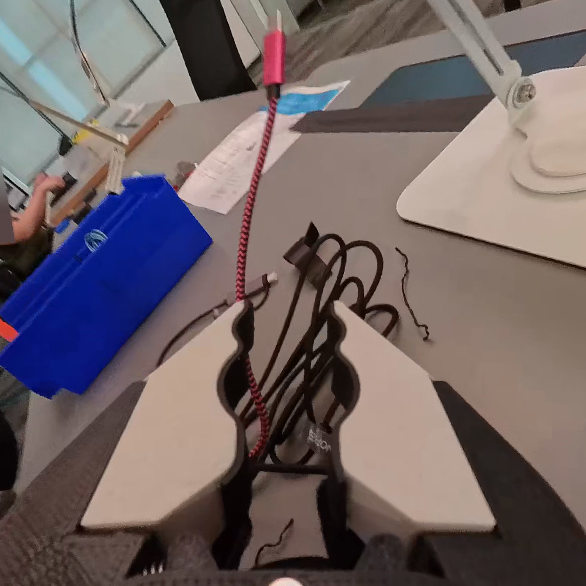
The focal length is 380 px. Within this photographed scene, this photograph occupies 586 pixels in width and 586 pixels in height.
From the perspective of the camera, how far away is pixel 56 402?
1.620 ft

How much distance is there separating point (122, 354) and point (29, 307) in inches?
8.43

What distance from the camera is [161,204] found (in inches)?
18.58

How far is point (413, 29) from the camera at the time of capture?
105.99 inches

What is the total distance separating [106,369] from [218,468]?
0.467 meters

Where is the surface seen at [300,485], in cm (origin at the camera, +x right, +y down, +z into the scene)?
(0.4, 11.7, 21.4)

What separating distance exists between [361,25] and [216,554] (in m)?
4.052

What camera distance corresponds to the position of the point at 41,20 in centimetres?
418.2

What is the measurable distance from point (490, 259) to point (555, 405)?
106mm

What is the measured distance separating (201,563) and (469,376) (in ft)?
0.613

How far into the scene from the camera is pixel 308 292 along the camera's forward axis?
0.336 meters

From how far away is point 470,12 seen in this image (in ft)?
0.877

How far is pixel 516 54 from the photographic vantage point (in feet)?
1.289

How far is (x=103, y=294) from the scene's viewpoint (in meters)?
0.450

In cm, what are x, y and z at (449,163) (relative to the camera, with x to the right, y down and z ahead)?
(12.9, -10.3, 33.3)

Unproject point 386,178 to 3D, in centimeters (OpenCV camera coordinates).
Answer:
(8.9, -10.5, 38.2)

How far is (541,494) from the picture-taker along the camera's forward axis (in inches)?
2.50
